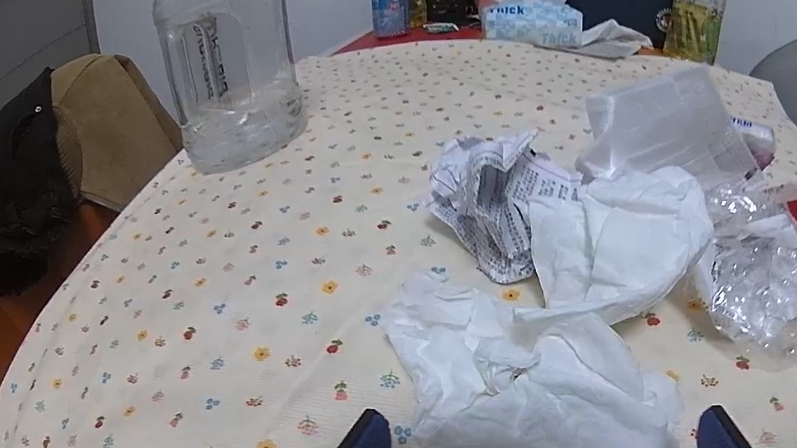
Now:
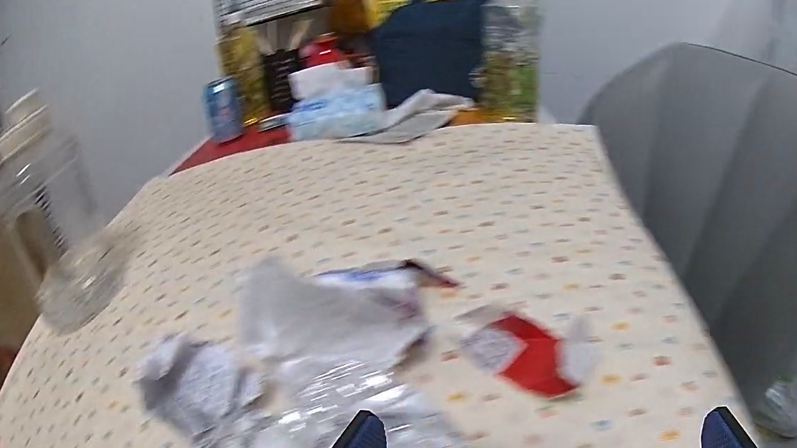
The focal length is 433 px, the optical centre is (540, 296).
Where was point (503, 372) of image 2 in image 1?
[795, 244]
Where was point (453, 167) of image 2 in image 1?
hidden
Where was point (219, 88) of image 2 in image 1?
out of view
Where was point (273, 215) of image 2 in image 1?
[499, 89]
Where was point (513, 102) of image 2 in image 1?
[700, 47]
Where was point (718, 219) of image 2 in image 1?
out of view
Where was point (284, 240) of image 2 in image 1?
[527, 109]
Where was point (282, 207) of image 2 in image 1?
[505, 86]
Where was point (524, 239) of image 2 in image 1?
hidden
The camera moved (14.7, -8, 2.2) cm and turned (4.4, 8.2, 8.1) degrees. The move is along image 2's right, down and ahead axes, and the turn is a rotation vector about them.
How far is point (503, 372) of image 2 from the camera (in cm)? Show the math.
In image 1: (795, 244)
Lens distortion: too large to triangulate
Estimated depth ≈ 25.0 cm
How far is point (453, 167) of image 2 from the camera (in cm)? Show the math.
In image 1: hidden, so can't triangulate
Estimated depth ≈ 46.0 cm
